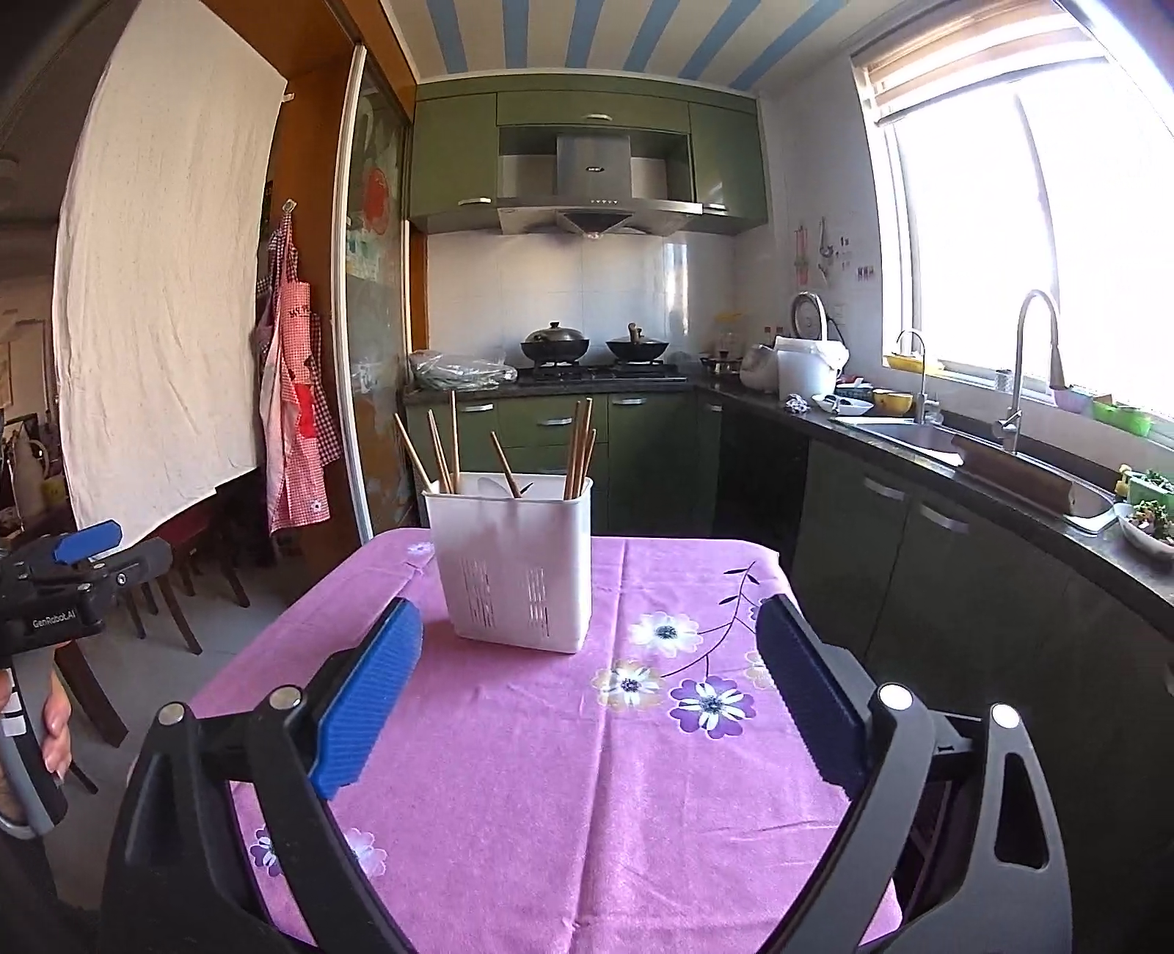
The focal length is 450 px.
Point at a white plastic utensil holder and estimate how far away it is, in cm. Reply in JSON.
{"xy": [514, 566], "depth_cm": 38.1}
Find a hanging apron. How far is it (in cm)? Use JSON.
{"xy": [298, 412], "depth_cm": 116.2}
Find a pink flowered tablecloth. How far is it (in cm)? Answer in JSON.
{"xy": [551, 771], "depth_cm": 27.6}
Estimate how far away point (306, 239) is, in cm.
109.4
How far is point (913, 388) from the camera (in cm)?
125.4
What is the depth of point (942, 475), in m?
0.631
